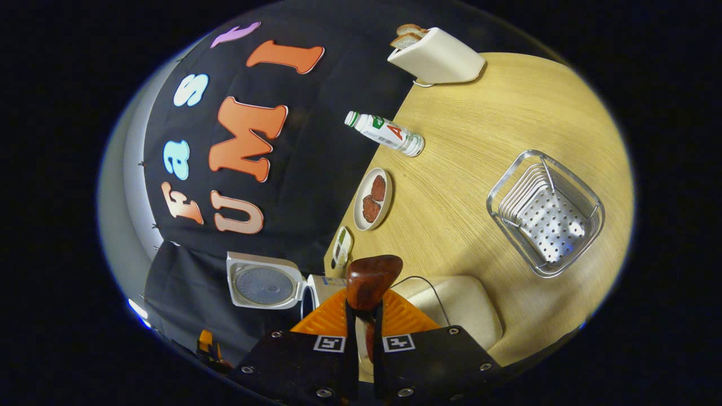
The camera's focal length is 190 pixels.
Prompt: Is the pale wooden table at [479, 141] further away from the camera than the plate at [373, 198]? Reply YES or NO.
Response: NO.

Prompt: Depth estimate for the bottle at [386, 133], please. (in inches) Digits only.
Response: 14.0

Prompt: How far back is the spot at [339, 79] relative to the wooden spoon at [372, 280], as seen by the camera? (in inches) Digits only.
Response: 16.1

